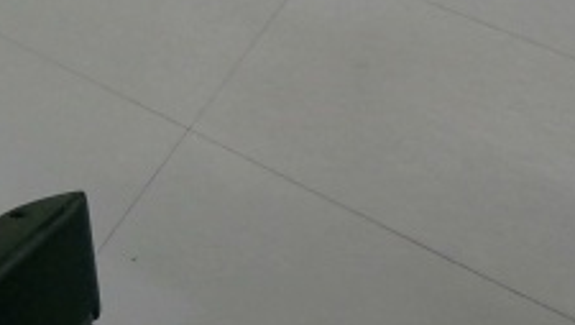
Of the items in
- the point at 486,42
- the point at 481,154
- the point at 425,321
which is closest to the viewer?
the point at 425,321

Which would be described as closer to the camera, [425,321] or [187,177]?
[425,321]

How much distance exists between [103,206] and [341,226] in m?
0.080

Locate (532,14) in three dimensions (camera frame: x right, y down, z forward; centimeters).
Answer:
(9.6, -5.8, 21.4)

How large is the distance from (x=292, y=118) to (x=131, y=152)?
2.28 inches

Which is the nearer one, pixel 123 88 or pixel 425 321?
pixel 425 321

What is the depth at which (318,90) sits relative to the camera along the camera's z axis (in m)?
0.205

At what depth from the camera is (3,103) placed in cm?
21.3

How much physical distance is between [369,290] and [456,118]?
0.070 m

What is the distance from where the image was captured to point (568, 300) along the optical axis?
164 millimetres

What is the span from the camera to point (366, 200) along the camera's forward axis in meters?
0.184

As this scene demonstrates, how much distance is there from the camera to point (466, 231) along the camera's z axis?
0.176 m

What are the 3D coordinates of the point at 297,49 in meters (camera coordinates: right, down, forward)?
(0.004, -0.043, 0.214)

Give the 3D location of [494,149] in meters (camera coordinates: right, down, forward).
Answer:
(0.072, -0.004, 0.189)

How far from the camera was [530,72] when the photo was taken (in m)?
0.202

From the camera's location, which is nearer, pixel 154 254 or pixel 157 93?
pixel 154 254

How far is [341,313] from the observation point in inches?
6.59

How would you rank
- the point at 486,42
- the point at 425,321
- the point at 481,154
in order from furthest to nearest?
the point at 486,42
the point at 481,154
the point at 425,321

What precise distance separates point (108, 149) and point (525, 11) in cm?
16.6

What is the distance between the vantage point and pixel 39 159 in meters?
0.200

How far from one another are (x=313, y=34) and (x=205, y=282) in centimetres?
10.3

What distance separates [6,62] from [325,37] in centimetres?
12.4

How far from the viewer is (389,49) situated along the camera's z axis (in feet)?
0.692
